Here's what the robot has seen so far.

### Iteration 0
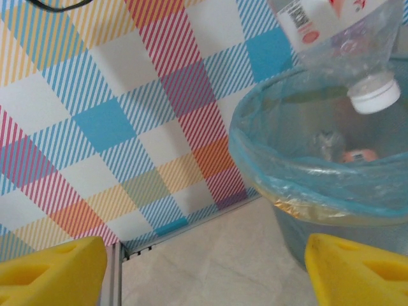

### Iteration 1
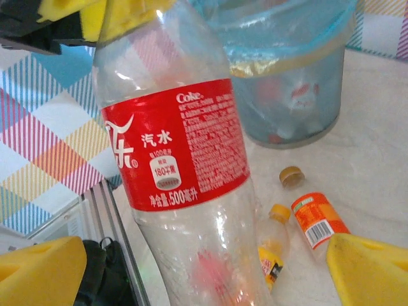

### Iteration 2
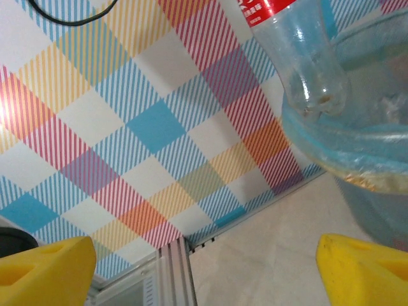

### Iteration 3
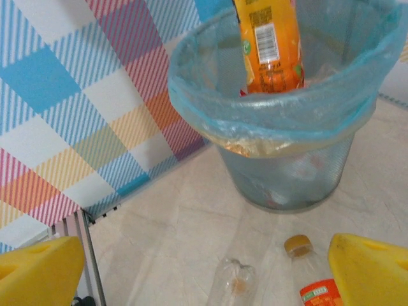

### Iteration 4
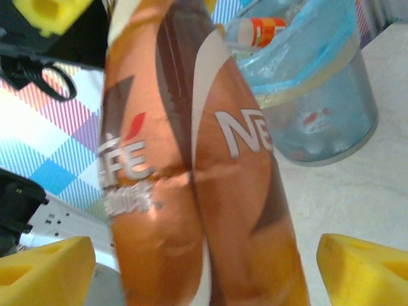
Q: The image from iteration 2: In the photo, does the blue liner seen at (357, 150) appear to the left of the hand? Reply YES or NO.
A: NO
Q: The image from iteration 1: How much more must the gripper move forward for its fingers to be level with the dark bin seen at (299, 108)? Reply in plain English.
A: It's 0.35 m.
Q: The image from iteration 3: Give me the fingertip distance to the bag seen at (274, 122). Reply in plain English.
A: The bag seen at (274, 122) is 0.19 m away.
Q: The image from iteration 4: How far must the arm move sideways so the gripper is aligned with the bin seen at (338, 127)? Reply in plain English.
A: Best guess: 0.24 m to the right.
